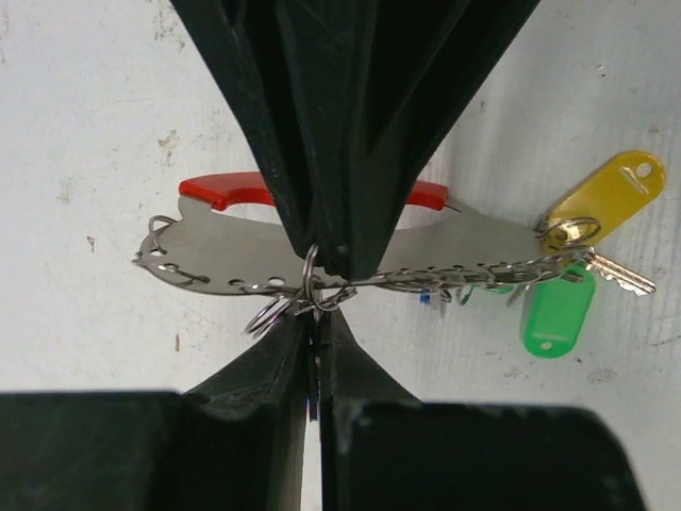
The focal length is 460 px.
From where this photo was taken, how far away is the keys?
Answer:
19.1 centimeters.
How long is the green tag at (555,313) in actual size?
Answer:
4.2 centimeters.
depth of the yellow tag at (605,194)
Answer:
18.6 centimeters.
